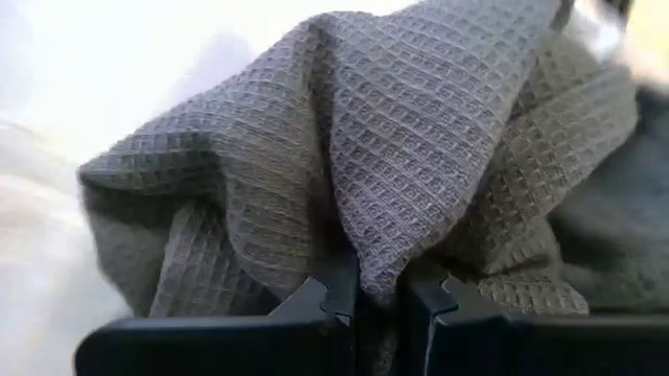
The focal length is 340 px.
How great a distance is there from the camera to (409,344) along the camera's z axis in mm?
72

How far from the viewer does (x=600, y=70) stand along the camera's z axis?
103mm

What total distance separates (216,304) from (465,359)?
0.283 feet

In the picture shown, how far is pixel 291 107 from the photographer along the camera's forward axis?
9.9 centimetres

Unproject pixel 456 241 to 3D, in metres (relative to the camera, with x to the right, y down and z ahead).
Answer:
(0.033, 0.015, 0.097)

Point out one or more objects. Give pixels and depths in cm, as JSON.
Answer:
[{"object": "grey towel", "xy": [355, 157], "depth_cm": 9.2}]

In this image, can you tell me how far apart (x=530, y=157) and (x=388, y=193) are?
0.042m

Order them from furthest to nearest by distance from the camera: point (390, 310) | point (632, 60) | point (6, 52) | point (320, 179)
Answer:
point (632, 60), point (6, 52), point (320, 179), point (390, 310)

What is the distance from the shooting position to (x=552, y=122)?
0.096 m

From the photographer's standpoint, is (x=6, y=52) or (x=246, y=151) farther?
(x=6, y=52)

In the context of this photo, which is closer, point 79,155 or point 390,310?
point 390,310

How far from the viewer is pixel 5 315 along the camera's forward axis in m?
0.223

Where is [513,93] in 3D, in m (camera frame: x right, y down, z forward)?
(0.046, -0.025, 0.090)

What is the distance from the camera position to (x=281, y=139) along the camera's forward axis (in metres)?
0.097

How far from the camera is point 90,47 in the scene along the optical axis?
232 millimetres

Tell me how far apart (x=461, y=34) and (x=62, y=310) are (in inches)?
11.47

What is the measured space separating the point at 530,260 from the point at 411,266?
0.150 ft

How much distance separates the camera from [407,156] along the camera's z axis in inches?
3.44
